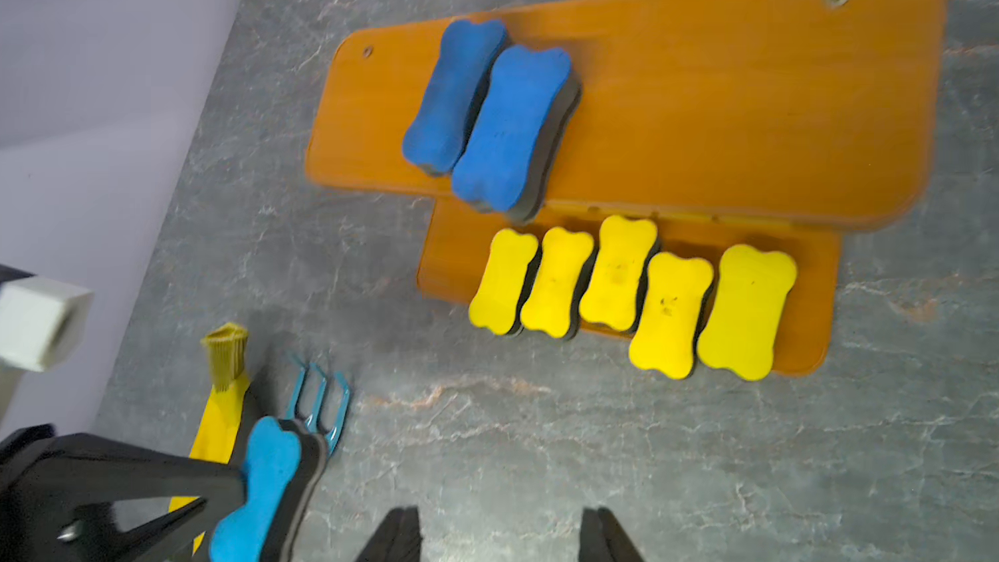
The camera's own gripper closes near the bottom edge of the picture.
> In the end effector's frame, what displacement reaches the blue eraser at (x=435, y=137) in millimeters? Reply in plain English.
Roughly 29 millimeters to the left, 52 millimeters up and 151 millimeters forward.
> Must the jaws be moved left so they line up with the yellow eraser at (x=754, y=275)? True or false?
False.
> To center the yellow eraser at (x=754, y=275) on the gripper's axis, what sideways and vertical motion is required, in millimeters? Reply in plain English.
The alignment correction needed for the yellow eraser at (x=754, y=275) in the gripper frame is 151 millimeters to the right and 26 millimeters down.
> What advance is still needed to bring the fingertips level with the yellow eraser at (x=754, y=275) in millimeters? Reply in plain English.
Around 176 millimeters to go.
